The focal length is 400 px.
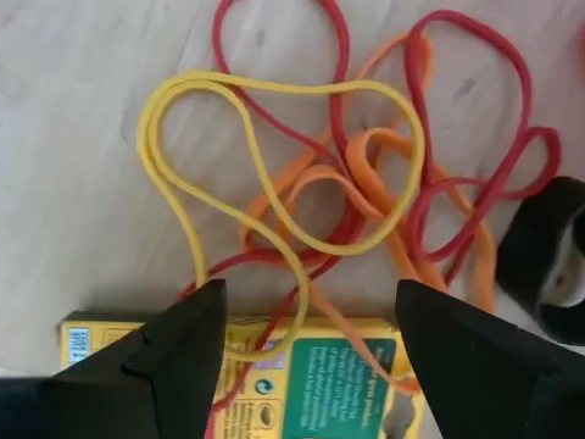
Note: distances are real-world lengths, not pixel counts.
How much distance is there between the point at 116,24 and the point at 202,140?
0.114ft

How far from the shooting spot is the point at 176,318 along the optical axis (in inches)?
3.08

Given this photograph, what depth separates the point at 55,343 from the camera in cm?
11.4

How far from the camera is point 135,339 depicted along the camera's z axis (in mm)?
69

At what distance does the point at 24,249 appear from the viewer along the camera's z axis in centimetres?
10.6

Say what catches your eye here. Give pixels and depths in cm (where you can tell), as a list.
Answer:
- flat yellow packet (299, 373): 12.1 cm
- dark clip (573, 264): 13.7 cm
- rubber bands (287, 304)

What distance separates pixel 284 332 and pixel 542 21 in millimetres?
115

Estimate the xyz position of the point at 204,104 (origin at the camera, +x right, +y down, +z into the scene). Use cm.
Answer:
(-2.4, -3.1, 10.4)

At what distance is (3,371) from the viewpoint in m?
0.114

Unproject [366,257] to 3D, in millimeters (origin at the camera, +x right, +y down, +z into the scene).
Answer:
(23, 12, 123)

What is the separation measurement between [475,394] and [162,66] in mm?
102

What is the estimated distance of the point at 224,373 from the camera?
115 mm

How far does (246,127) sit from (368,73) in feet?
0.121

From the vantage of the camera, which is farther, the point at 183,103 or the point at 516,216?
the point at 516,216

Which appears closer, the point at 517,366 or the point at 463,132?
the point at 517,366

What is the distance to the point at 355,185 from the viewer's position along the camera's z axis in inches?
4.41

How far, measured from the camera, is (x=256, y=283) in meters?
0.120

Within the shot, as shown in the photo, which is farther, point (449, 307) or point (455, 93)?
point (455, 93)
